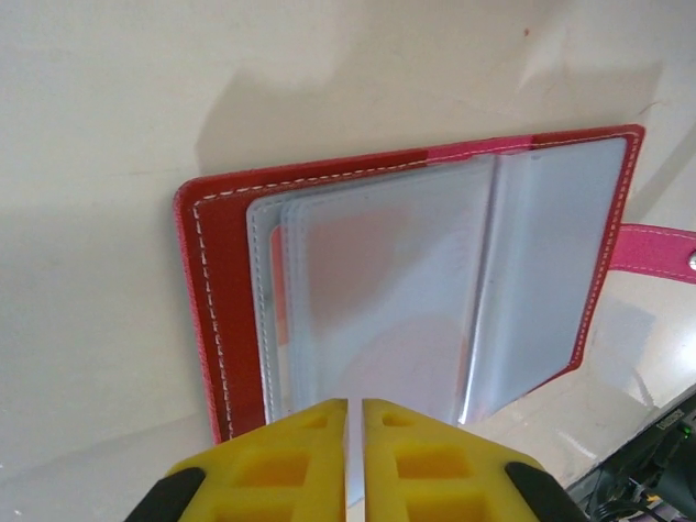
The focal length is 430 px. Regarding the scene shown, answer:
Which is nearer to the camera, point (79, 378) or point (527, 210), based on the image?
point (79, 378)

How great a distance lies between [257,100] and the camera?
0.08 metres

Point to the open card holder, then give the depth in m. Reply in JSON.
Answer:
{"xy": [216, 271], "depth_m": 0.082}

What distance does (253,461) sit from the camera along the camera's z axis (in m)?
0.07

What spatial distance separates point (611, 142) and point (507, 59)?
5.5 cm

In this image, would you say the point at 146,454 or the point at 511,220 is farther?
the point at 511,220

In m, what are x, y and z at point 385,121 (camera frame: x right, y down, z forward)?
(0.008, -0.031, 0.097)

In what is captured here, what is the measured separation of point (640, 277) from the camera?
0.22m

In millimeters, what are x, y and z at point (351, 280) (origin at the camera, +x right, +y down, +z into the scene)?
(1, 5, 99)

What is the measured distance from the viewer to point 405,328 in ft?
0.38

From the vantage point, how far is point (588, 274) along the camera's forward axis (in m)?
0.16

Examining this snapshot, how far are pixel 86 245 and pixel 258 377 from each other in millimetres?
44

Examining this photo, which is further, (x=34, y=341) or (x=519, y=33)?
(x=519, y=33)

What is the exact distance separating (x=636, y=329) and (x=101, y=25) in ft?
0.91

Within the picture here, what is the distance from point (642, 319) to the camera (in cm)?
24.2

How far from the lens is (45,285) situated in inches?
2.80

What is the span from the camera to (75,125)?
2.59 inches

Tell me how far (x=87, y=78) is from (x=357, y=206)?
5.3 cm
